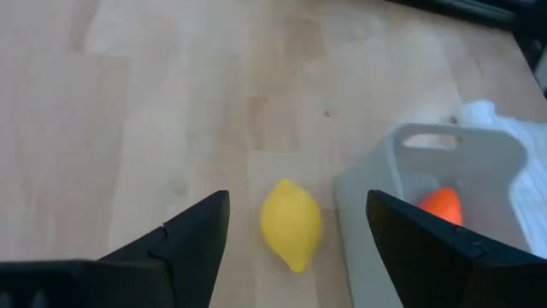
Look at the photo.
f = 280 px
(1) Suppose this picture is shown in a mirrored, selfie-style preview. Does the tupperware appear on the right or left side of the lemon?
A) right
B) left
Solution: B
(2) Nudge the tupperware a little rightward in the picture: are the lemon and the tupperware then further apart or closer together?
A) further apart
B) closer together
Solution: A
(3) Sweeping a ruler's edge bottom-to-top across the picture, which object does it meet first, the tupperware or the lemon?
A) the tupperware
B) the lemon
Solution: B
